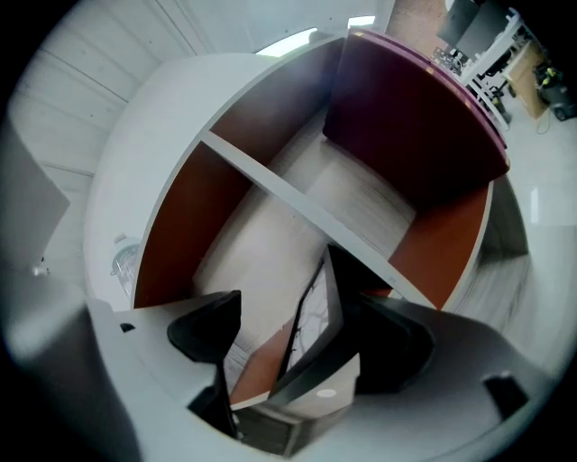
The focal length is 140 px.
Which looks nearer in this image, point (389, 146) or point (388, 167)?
point (389, 146)

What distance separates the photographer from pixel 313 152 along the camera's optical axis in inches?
8.64

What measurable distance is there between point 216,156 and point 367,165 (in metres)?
0.229

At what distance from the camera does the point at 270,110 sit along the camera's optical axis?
0.451 ft

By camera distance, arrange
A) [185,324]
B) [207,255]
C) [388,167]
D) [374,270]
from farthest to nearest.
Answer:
1. [207,255]
2. [388,167]
3. [374,270]
4. [185,324]

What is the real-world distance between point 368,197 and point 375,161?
0.192 feet

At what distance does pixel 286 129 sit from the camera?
19.1 centimetres

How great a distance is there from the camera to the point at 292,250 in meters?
0.222

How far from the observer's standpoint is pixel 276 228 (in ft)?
0.742

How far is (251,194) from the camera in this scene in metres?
0.232

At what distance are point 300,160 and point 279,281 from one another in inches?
8.37

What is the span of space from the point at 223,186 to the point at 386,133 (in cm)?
22.9

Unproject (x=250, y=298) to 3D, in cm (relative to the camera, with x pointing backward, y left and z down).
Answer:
(-23.0, 7.8, 12.7)

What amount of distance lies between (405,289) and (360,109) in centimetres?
20.1

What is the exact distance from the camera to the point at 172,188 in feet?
0.348

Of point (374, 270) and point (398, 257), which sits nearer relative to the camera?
point (374, 270)

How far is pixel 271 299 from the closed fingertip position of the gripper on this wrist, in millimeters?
141

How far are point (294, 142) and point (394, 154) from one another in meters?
0.167

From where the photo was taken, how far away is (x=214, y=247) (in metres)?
0.239

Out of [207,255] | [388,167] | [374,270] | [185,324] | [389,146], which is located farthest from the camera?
[207,255]

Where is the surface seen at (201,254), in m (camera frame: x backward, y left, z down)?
(-0.229, 0.173, 0.046)

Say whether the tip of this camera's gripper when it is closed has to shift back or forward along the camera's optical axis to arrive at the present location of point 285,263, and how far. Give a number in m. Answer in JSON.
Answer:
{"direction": "forward", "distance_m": 0.117}

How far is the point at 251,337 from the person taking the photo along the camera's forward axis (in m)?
0.231

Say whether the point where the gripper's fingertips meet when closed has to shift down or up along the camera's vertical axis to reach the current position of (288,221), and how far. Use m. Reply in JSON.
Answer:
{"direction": "up", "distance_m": 0.066}

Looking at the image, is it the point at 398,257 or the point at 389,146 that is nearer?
the point at 389,146

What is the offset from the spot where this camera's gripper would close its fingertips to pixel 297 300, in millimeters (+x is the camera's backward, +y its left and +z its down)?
(-113, -15, 70)

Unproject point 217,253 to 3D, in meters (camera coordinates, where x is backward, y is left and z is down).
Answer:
(-0.239, 0.143, 0.045)
